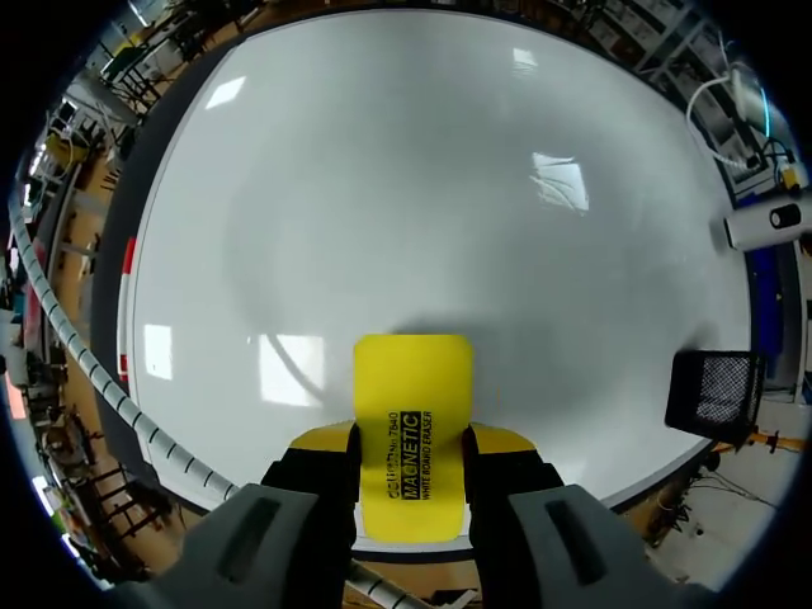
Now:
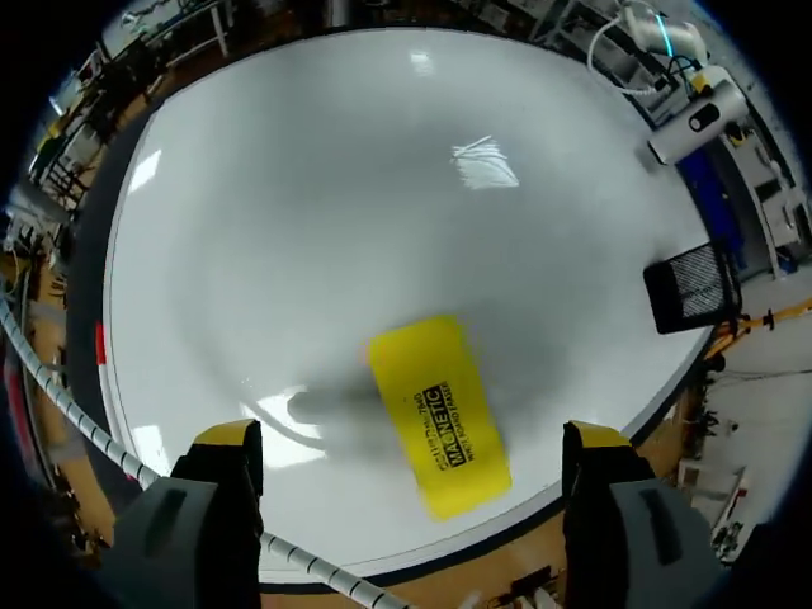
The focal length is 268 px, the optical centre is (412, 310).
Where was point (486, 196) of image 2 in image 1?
[549, 219]
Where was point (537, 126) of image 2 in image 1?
[624, 162]
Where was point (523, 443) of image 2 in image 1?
hidden
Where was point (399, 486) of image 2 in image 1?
hidden
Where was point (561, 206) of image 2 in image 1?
[625, 257]
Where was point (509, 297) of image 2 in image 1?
[536, 340]
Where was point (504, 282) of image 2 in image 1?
[536, 321]
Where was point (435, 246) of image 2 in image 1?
[475, 257]
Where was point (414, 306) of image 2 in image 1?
[428, 316]
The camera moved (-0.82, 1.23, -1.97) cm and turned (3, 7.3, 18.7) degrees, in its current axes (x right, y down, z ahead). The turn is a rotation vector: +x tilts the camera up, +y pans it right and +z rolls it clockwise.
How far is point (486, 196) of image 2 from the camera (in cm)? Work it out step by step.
Same point in image 1: (549, 219)
Lens distortion: too large to triangulate
Depth ≈ 17.9 cm
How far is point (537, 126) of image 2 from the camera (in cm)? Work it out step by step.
Same point in image 1: (624, 162)
Lens distortion: too large to triangulate
Depth ≈ 20.7 cm
